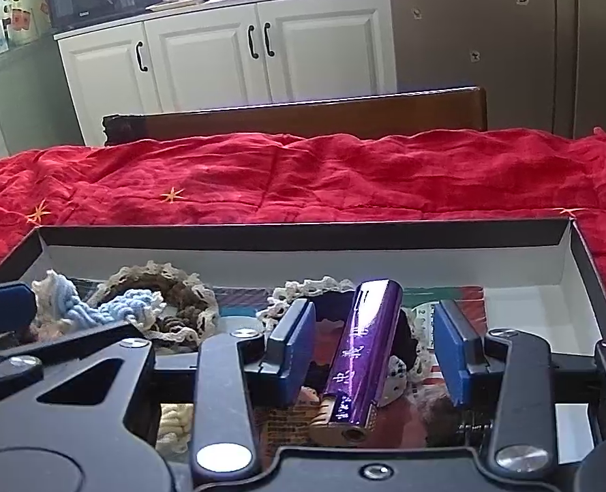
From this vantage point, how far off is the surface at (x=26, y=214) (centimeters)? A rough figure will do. about 41 cm
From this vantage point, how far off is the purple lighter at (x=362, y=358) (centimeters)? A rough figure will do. about 18 cm
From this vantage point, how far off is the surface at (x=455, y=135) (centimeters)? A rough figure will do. about 39 cm
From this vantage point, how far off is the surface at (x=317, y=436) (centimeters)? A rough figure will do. about 16 cm
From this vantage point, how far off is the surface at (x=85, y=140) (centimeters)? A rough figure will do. about 205 cm
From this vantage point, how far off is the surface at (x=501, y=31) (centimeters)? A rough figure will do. about 105 cm
